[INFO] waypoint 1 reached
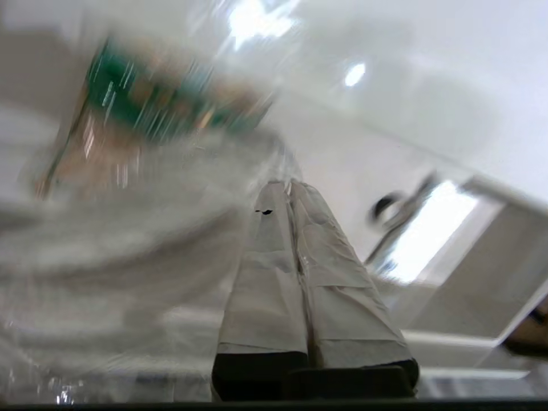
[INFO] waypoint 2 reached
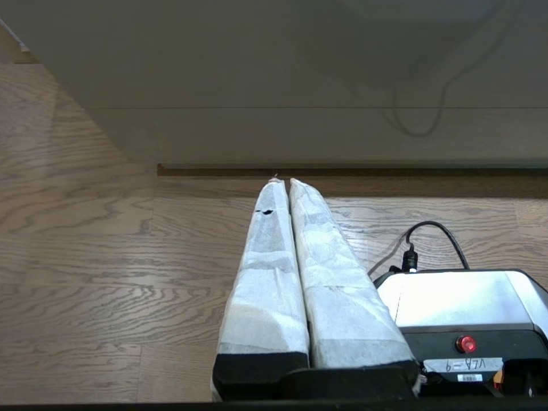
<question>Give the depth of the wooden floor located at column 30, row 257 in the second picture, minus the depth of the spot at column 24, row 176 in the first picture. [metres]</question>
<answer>0.47m</answer>
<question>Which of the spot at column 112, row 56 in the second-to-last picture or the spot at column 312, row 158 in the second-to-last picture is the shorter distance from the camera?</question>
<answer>The spot at column 112, row 56 in the second-to-last picture</answer>
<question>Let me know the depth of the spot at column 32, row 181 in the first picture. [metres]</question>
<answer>~0.43m</answer>
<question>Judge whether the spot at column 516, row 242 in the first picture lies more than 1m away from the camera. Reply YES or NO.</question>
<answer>NO</answer>
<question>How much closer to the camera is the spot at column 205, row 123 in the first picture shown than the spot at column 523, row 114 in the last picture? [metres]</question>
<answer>0.22m</answer>
